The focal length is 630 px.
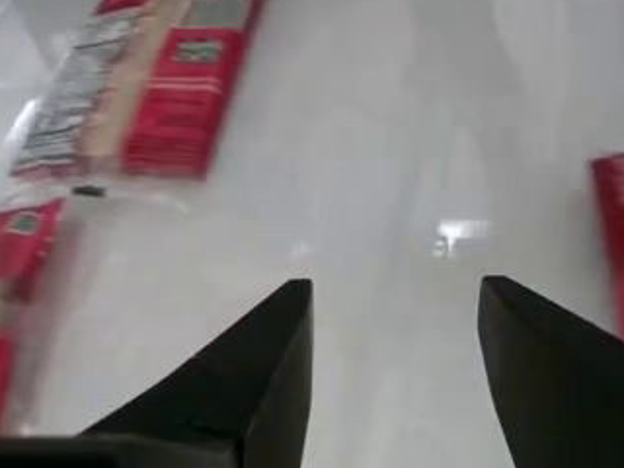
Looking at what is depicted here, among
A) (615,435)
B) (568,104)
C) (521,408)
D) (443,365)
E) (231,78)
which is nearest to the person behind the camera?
(615,435)

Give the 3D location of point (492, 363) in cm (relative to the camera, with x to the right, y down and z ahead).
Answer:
(2.8, 2.0, 9.8)

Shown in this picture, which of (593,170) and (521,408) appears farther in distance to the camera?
(593,170)

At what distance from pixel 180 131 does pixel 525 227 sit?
0.503ft

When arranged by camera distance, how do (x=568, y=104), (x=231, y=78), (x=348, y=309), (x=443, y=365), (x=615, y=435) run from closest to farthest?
(x=615, y=435), (x=443, y=365), (x=348, y=309), (x=568, y=104), (x=231, y=78)

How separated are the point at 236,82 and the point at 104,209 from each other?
88mm

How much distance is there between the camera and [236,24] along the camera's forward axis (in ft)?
1.026

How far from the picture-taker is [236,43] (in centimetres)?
31.2

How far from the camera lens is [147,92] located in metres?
0.299

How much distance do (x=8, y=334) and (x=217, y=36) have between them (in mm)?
165

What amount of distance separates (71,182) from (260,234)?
9.9cm

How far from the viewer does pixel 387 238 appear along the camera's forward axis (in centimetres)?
23.7

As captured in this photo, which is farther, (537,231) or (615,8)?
(615,8)

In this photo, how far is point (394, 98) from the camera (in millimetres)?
276

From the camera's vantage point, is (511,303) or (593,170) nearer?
(511,303)

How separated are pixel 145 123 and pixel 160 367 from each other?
0.382 ft

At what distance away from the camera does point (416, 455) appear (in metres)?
0.192

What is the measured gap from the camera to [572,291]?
8.11 inches

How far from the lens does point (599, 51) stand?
259 mm

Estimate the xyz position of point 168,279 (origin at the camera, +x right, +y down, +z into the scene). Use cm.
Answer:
(-5.6, 1.8, 25.3)

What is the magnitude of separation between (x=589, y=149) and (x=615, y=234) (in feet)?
0.159

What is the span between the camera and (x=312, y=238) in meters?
0.246

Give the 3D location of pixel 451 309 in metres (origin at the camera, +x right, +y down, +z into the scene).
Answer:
(0.047, 0.025, 0.214)
